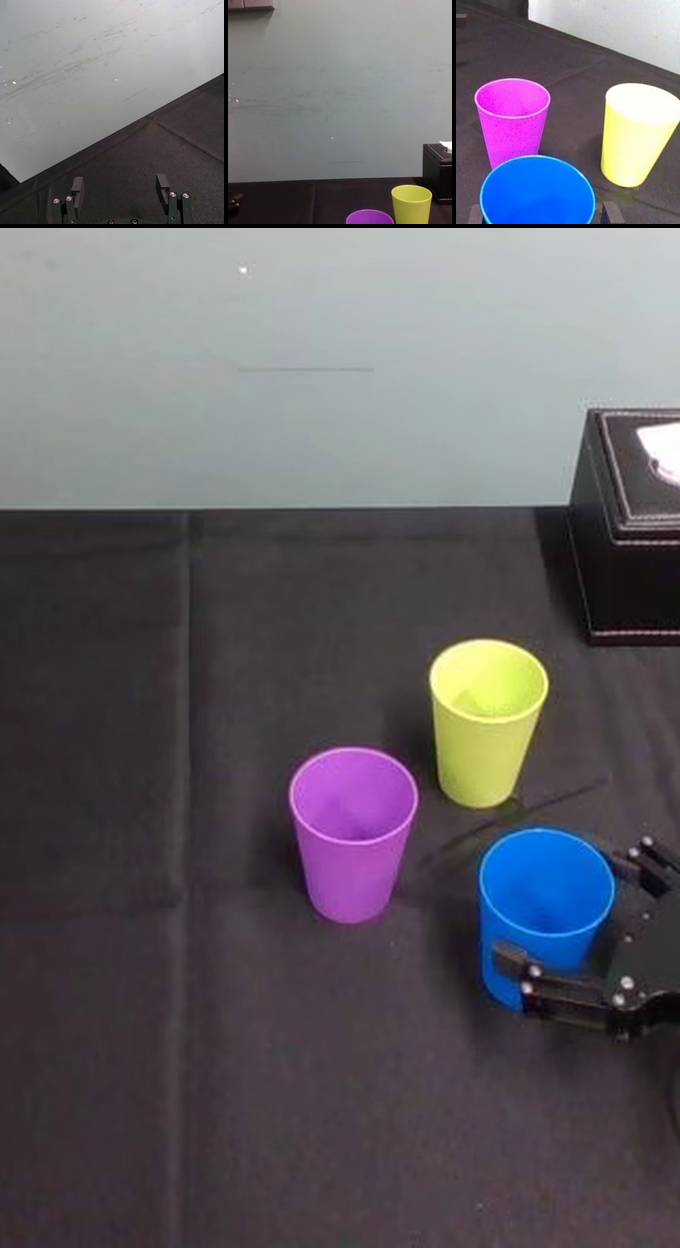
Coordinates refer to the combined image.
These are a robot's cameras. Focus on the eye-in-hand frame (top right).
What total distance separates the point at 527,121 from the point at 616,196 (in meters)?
0.114

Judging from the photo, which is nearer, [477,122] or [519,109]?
[519,109]

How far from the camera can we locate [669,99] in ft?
0.866

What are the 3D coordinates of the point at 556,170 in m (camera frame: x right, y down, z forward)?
(-0.007, 0.037, 0.181)

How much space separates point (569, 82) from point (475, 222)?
314 millimetres

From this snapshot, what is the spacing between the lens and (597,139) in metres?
0.334

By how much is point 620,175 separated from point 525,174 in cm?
11.8

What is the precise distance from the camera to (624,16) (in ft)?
2.687

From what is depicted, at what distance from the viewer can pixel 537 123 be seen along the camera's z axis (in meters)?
0.226

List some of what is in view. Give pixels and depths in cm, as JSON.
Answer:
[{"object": "blue cup", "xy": [538, 200], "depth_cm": 19.3}]

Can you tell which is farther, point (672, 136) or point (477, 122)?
point (672, 136)

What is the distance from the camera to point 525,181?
0.604 ft

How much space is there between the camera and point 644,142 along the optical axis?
0.777ft

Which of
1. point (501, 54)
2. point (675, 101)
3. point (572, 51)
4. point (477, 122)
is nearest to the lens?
point (675, 101)

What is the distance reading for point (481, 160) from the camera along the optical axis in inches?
11.06

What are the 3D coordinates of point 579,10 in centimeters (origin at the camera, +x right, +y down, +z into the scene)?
(3.1, -31.3, 90.8)

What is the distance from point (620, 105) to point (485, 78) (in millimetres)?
231

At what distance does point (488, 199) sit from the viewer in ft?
0.536
